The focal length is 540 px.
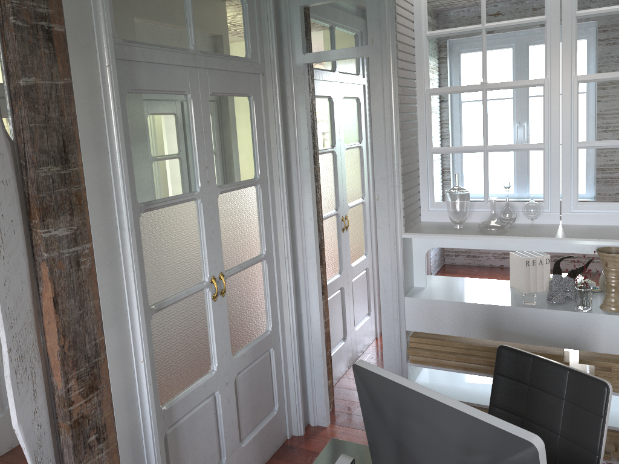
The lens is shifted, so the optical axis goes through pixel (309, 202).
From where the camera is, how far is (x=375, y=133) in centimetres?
279

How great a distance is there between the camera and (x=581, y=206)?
2.72m

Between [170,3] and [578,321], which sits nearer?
[170,3]

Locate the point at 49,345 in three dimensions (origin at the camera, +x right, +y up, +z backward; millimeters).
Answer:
(-827, -456, -1704)

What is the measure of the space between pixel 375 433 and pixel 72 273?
1.07 meters

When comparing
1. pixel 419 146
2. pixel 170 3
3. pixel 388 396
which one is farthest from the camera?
pixel 419 146

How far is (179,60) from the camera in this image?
7.35 feet

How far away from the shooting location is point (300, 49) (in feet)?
9.53

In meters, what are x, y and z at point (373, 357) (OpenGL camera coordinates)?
(0.49, -1.20, -4.11)

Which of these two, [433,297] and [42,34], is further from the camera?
[433,297]

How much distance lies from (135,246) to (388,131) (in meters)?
1.41

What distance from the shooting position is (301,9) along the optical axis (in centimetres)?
289

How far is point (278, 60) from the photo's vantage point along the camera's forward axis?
2.87 metres

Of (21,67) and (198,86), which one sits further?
(198,86)

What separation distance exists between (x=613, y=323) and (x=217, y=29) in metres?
2.28

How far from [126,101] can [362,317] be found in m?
2.79

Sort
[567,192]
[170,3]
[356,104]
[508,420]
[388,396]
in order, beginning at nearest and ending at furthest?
[388,396], [508,420], [170,3], [567,192], [356,104]

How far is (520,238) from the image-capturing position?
2561 mm

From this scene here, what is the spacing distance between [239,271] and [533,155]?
1.64 m

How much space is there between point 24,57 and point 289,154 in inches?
64.4

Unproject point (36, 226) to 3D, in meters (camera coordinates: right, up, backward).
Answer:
(-0.84, -0.07, -1.64)

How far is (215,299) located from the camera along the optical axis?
2484mm

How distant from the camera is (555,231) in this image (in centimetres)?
261
